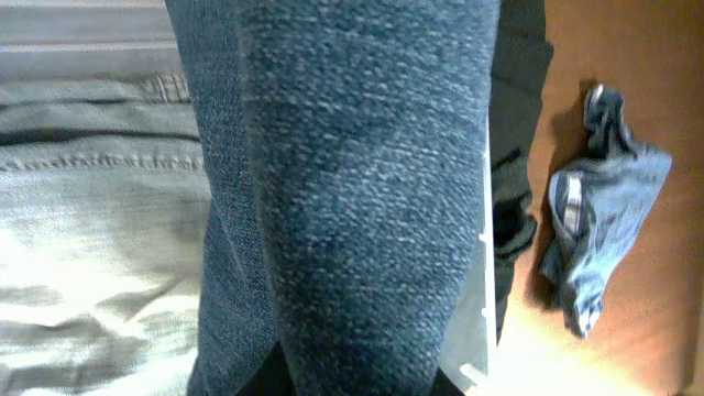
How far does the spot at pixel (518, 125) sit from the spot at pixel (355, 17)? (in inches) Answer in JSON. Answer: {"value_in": 12.8}
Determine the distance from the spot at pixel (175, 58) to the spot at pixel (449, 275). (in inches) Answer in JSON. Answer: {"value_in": 10.5}
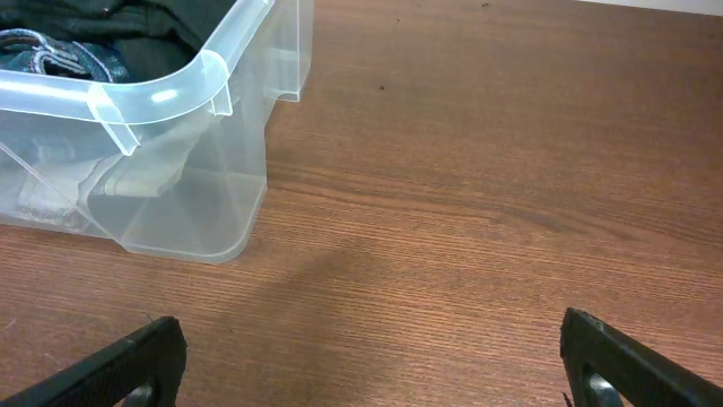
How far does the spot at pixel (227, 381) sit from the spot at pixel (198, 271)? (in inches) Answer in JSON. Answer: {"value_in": 2.8}
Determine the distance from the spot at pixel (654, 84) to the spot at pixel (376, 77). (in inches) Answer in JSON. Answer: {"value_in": 12.2}
